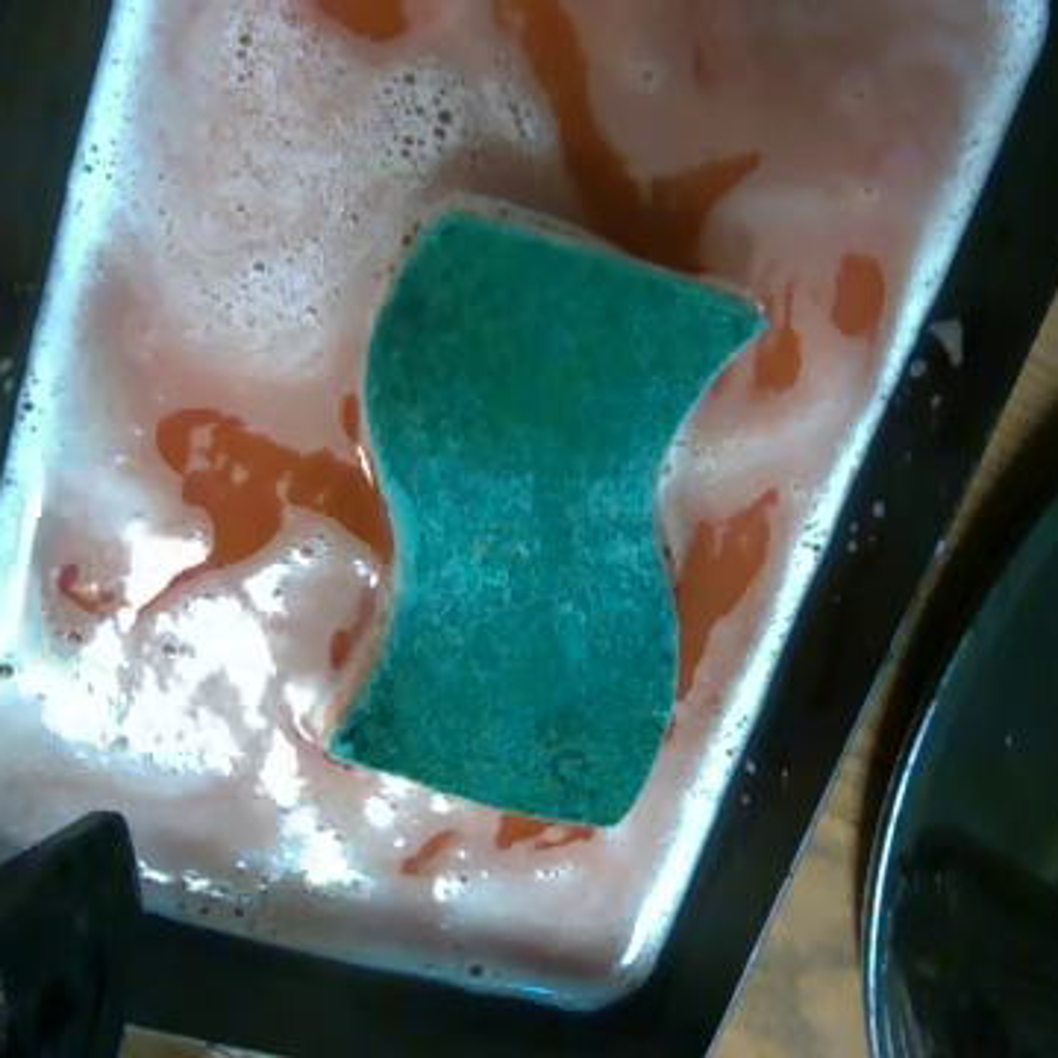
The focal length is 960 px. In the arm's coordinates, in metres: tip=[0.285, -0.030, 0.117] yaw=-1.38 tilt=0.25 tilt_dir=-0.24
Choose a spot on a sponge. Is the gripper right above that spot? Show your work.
Sponge: pixel (536, 545)
Spot straight below the gripper: (463, 602)
Offset right in the image ≈ 0.014 m
Offset up in the image ≈ 0.010 m
Image right, in the arm's axes = (cos(yaw), sin(yaw)) = (cos(-1.38), sin(-1.38)) = (0.190, -0.982)
Image up, in the arm's axes = (-sin(yaw), cos(yaw)) = (0.982, 0.190)
Move = offset right × image right + offset up × image up = 0.014 × (0.190, -0.982) + 0.010 × (0.982, 0.190) = (0.012, -0.012) m
Target = tip + move = (0.285, -0.030) + (0.012, -0.012) = (0.297, -0.042) m
Length of the move = √(0.012² + (-0.012)²) = 0.017 m
Lined up (within 0.02 m)? 0.017 < 0.02, so yes
